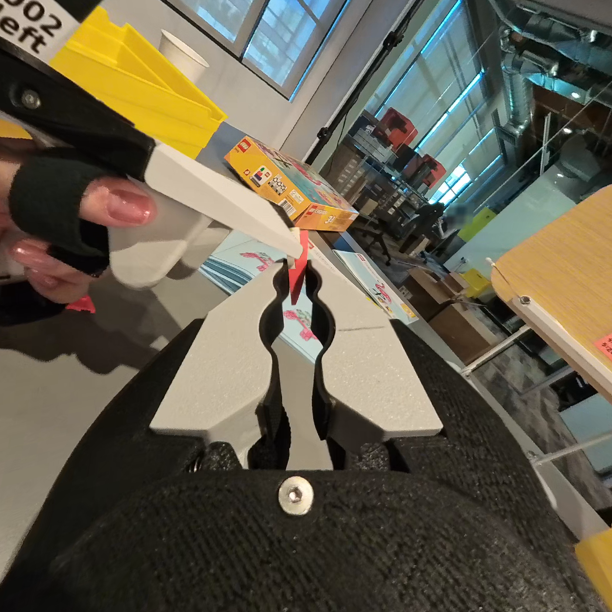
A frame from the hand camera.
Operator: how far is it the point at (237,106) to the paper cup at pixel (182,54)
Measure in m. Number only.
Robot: 2.93
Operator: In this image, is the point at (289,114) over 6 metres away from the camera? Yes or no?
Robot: No
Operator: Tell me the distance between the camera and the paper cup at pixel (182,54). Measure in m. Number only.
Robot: 0.49
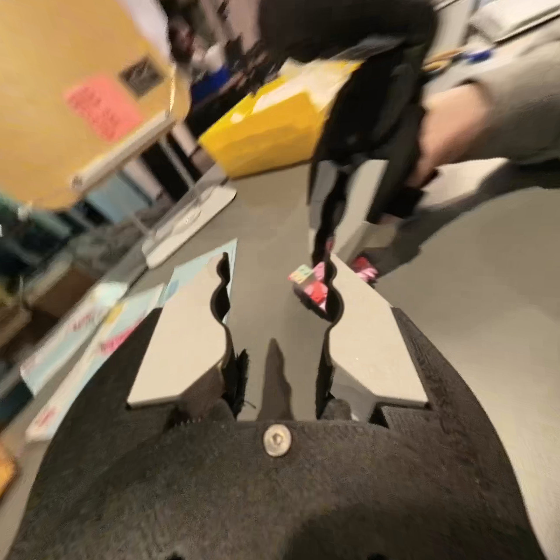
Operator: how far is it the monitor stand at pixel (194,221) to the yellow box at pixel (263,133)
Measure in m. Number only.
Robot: 0.22
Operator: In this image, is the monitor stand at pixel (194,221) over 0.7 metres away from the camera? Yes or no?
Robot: No
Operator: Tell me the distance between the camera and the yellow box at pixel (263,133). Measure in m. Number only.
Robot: 0.42
